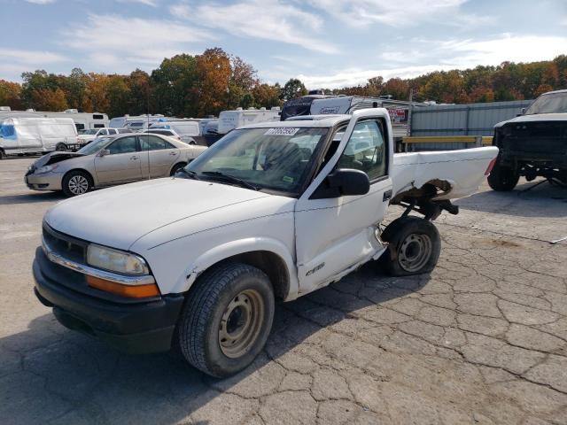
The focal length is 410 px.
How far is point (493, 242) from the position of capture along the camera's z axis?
227 inches

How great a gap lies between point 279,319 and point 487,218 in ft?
16.7

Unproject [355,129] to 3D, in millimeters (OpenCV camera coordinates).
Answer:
(646, -742, 3670)

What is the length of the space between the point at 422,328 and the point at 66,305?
2699mm

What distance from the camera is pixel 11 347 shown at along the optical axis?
3234 mm

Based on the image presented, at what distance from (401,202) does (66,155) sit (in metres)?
8.64

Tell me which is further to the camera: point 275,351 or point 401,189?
point 401,189

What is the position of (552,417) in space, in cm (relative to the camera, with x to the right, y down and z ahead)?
(158, 120, 240)

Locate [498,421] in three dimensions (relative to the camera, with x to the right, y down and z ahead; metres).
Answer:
(1.25, 1.22, 2.38)

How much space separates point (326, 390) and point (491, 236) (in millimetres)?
4427

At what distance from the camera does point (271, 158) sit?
3.48m

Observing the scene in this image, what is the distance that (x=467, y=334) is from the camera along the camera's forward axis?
3.35 meters

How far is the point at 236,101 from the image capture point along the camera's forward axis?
58.5 meters

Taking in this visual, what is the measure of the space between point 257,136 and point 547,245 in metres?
4.32

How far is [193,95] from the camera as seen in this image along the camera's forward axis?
5894 centimetres

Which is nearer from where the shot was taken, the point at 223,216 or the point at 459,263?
the point at 223,216

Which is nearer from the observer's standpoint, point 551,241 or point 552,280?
point 552,280

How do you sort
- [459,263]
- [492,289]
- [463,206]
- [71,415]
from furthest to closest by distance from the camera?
[463,206]
[459,263]
[492,289]
[71,415]

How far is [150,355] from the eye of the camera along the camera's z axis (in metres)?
3.11

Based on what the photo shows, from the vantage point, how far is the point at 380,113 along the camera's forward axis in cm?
405

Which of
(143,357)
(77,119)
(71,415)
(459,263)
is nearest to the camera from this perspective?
(71,415)

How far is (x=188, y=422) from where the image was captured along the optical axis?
2395 millimetres

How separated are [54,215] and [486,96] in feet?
231
